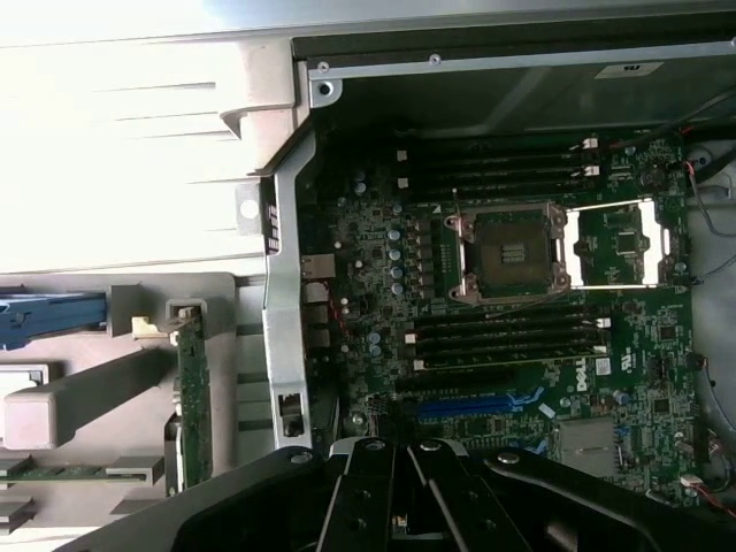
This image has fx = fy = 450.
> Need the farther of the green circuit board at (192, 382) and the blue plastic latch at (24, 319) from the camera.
green circuit board
